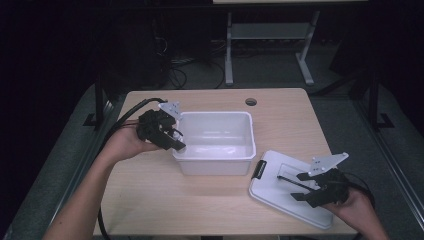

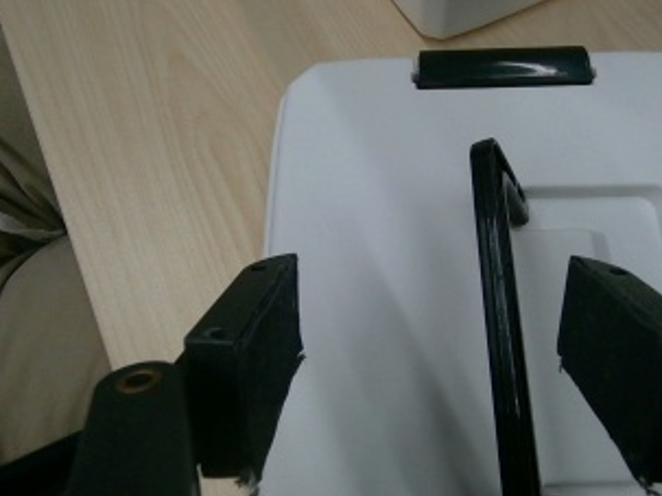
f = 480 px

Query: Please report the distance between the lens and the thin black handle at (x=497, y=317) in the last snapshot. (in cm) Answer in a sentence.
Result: It's about 12.0cm away.
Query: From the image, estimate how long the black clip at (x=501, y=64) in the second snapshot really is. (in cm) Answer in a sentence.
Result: My estimate is 6.9cm.
